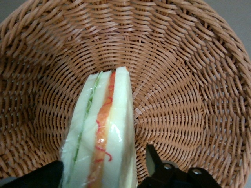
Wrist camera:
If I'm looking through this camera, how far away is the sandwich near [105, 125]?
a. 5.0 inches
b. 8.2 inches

a

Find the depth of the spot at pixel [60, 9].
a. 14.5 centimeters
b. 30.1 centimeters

a

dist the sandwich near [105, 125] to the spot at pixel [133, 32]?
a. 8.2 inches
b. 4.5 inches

b

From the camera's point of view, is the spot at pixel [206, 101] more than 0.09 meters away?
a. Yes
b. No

a

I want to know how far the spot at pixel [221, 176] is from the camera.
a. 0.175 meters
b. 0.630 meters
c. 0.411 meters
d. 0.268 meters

a

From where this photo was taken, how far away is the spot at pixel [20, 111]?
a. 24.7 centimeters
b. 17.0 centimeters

b

